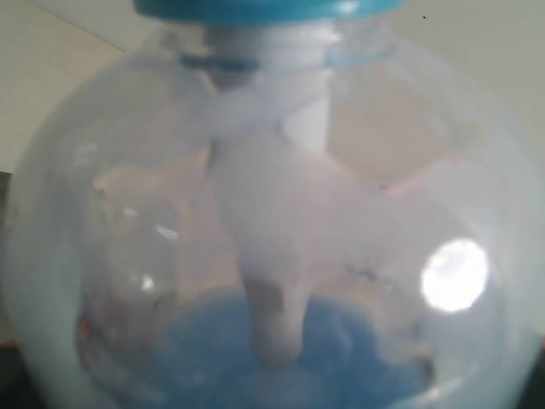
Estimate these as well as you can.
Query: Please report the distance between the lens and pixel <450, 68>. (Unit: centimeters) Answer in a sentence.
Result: Along the camera's viewing axis, pixel <450, 68> is 38 centimeters out.
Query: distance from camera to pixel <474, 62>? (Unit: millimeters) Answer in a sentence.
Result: The estimated depth of pixel <474, 62> from the camera is 365 millimeters.
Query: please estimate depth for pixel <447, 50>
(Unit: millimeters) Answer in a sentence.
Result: Measured from the camera, pixel <447, 50> is 371 millimeters away.
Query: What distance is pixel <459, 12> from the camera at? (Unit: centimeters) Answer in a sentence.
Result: The camera is separated from pixel <459, 12> by 35 centimeters.
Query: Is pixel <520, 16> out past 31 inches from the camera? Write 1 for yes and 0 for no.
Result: 0
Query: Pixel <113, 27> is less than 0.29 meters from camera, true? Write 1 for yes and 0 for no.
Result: 0
